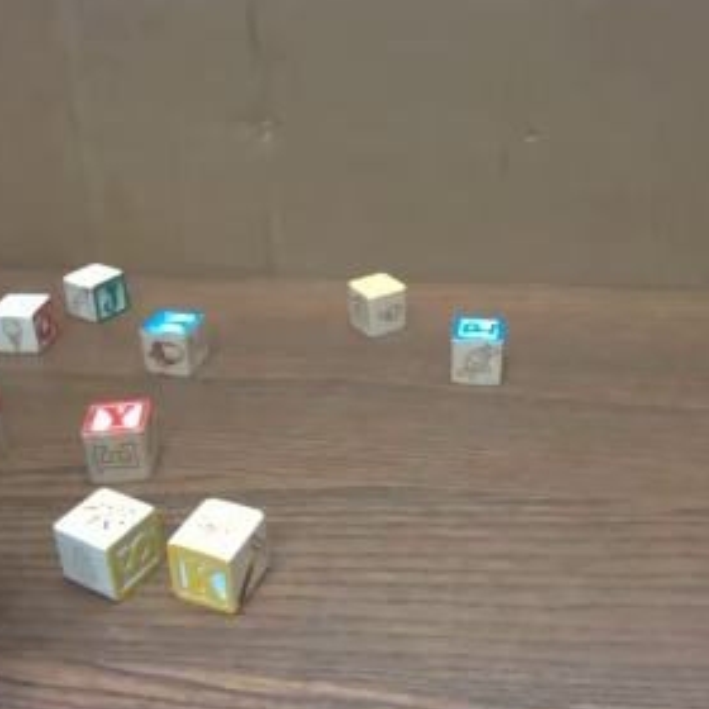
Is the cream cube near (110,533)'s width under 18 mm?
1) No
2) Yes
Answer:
1
